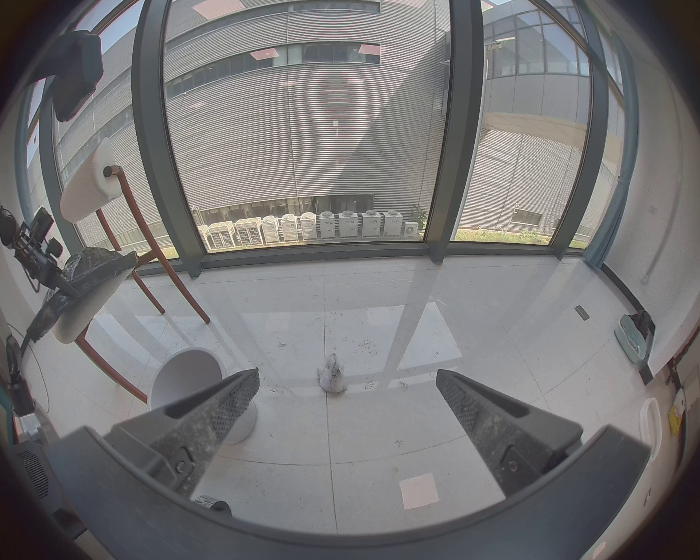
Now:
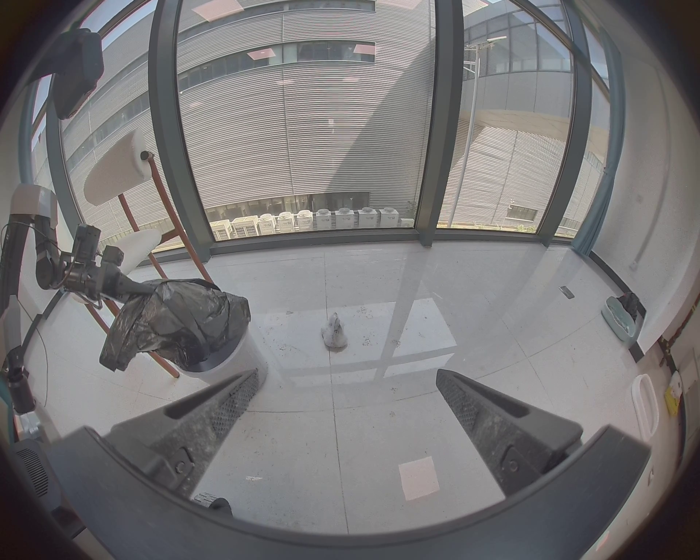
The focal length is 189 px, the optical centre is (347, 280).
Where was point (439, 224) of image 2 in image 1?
[451, 237]
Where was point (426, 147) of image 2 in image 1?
[440, 151]
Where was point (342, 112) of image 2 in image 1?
[346, 109]
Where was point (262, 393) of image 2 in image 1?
[253, 439]
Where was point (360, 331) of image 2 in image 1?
[364, 370]
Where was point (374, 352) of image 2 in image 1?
[379, 396]
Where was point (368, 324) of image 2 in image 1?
[373, 361]
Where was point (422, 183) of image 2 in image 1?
[434, 191]
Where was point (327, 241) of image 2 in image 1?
[328, 255]
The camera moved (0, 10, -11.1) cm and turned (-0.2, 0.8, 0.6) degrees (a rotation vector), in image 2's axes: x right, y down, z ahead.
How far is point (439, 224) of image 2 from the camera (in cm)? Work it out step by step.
Same point in image 1: (451, 237)
Lens distortion: too large to triangulate
Depth ≈ 120.8 cm
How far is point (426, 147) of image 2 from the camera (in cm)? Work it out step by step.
Same point in image 1: (440, 151)
Lens distortion: too large to triangulate
Depth ≈ 92.2 cm
